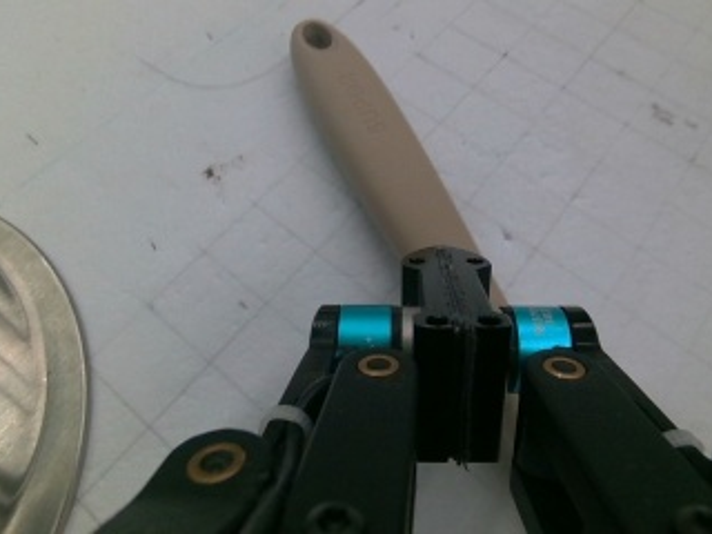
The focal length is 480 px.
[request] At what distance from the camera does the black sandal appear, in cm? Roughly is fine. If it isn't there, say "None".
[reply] None
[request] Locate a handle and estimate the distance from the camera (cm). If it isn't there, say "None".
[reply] (377, 145), 13 cm
